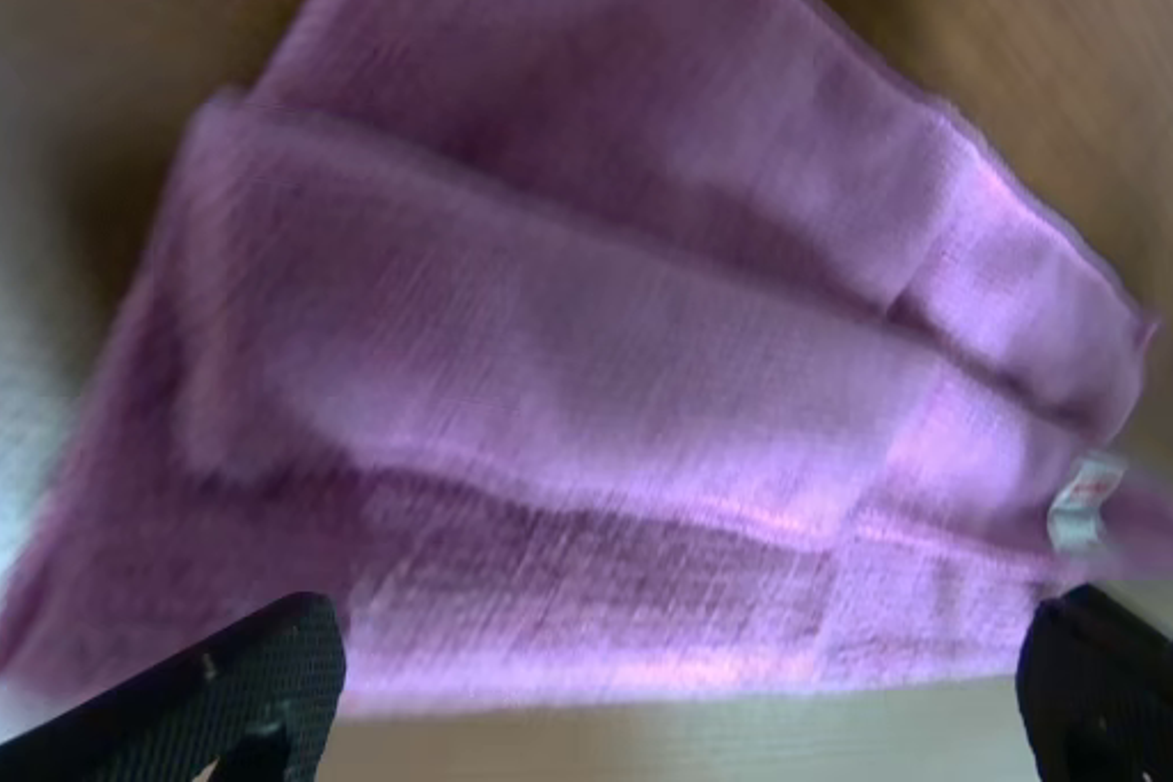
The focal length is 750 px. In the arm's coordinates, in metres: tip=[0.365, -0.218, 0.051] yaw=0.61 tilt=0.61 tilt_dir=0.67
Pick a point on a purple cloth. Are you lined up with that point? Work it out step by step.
Purple cloth: at (617, 370)
Spot straight below the gripper: (540, 504)
Error right in the image ≈ 0.011 m
Error up in the image ≈ 0.024 m
Image right, in the arm's axes = (cos(yaw), sin(yaw)) = (cos(0.61), sin(0.61)) = (0.820, 0.573)
Image up, in the arm's axes = (-sin(yaw), cos(yaw)) = (-0.573, 0.820)
Move = error right * image right + error up * image up = 0.011 * (0.820, 0.573) + 0.024 * (-0.573, 0.820) = (-0.005, 0.026) m
Target = tip + move = (0.365, -0.218) + (-0.005, 0.026) = (0.360, -0.192) m
Length of the move = sqrt((-0.005)^2 + 0.026^2) = 0.026 m
Lined up (within 0.02 m)? 0.026 >= 0.02, so no
